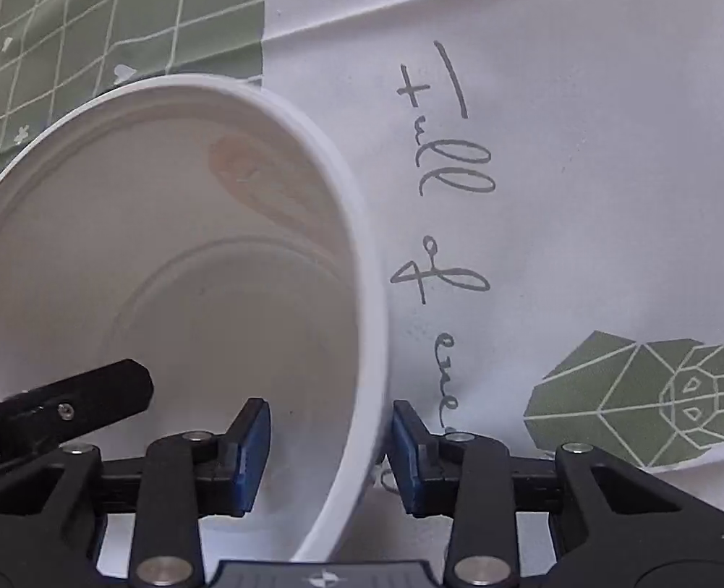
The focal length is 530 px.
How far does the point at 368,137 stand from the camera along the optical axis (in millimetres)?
201

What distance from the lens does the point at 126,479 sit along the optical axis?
8.1 cm

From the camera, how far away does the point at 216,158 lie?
129mm

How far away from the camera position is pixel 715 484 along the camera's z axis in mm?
143

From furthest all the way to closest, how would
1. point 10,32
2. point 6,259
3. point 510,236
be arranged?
point 10,32 → point 510,236 → point 6,259

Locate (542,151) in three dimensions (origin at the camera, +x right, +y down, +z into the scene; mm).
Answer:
(64, -50, 179)

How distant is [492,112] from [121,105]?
0.420 feet

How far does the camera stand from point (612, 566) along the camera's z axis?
0.055 metres

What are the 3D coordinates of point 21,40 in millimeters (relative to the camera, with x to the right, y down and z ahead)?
(-242, -183, 300)

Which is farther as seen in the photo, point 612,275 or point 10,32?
point 10,32

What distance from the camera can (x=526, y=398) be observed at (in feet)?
0.560

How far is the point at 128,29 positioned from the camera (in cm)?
25.5

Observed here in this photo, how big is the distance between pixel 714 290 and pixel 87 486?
181mm

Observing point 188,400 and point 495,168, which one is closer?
point 188,400

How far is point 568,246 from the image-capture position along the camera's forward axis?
0.565ft

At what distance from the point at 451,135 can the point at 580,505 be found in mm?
149

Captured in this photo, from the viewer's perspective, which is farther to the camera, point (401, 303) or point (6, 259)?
point (401, 303)

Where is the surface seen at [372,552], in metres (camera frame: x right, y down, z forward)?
(0.005, 0.093, 0.178)

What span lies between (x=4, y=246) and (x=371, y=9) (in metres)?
0.172

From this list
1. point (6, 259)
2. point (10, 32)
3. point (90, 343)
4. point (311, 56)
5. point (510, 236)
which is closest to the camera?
point (6, 259)

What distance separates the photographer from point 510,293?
6.95 inches

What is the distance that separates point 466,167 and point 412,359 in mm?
70

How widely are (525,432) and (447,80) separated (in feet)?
0.428
